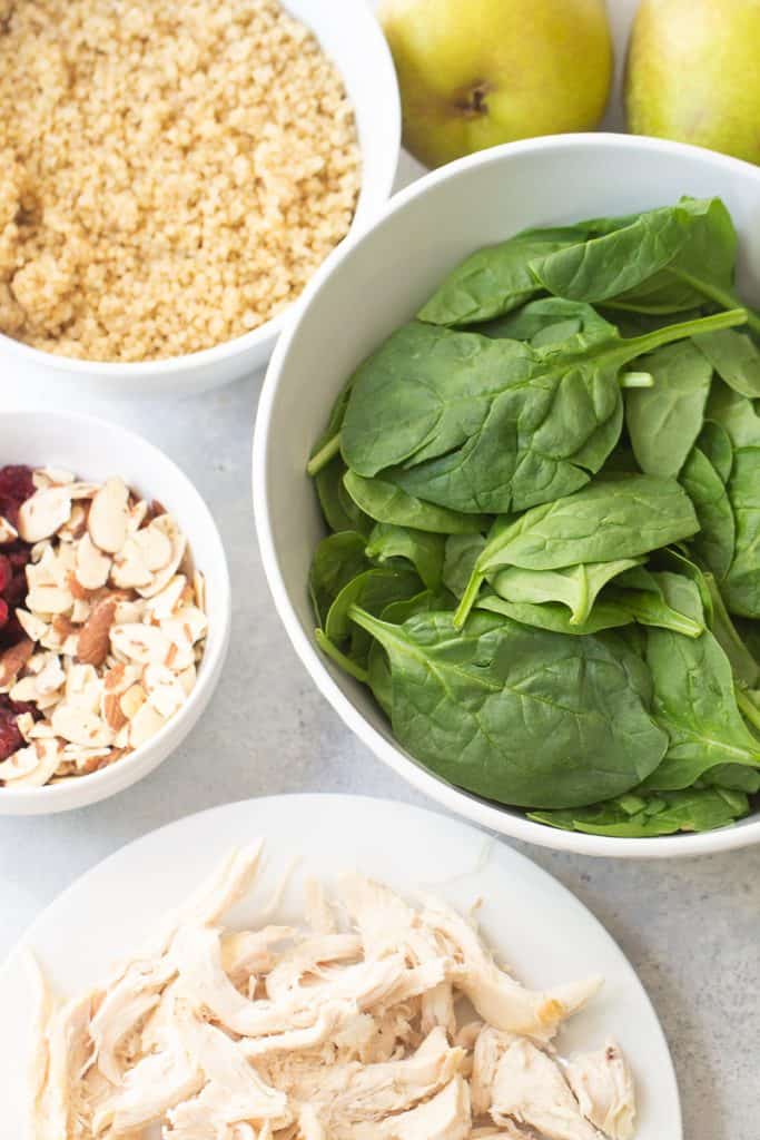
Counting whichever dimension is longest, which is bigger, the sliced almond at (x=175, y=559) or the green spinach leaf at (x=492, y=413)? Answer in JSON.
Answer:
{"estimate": "green spinach leaf"}
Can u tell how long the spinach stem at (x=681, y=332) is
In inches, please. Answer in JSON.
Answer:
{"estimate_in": 1.4}
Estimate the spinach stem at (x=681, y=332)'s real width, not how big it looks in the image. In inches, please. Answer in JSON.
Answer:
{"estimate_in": 0.2}
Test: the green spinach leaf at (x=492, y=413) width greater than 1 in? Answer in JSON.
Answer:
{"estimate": true}
